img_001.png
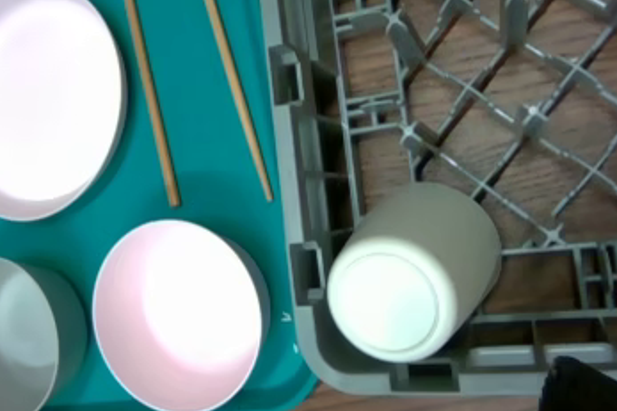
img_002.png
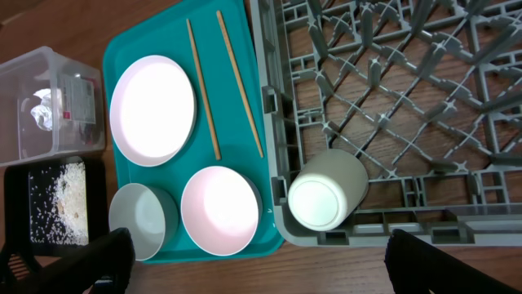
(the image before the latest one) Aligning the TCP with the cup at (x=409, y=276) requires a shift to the right.
